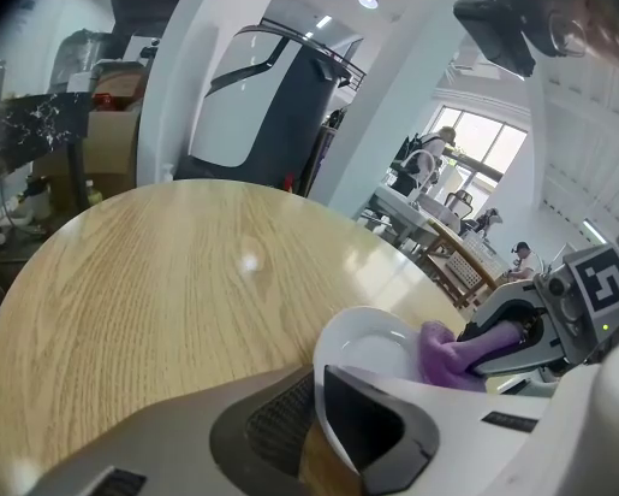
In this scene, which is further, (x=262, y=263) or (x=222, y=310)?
(x=262, y=263)

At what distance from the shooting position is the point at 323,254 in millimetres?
237

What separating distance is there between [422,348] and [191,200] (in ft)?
1.009

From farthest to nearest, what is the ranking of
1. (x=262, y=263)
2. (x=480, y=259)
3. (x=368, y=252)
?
1. (x=480, y=259)
2. (x=368, y=252)
3. (x=262, y=263)

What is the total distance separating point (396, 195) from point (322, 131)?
0.682 meters

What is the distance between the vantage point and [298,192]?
122.2 centimetres

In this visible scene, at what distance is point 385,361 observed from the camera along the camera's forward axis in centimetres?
13.0

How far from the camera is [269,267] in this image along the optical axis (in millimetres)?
175

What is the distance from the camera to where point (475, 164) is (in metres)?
3.887

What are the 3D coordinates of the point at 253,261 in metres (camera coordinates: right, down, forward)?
(-0.055, 0.013, 0.173)

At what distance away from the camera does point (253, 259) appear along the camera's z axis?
0.175 meters

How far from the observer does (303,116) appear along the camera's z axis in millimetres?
895

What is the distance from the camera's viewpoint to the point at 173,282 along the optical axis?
0.119m

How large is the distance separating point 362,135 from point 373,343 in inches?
29.81

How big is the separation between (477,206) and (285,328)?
5.927 metres

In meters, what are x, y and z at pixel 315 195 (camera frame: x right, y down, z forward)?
(0.029, -0.271, 0.933)

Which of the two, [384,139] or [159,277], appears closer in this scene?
[159,277]

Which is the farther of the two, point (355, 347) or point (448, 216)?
point (448, 216)

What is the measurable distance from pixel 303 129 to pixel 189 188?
93.0cm

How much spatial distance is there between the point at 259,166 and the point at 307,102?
430mm

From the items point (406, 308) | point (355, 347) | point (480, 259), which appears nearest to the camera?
point (355, 347)

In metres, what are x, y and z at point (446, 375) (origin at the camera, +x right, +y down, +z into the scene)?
(0.121, 0.110, 0.111)

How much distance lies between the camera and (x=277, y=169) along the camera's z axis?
3.311 ft
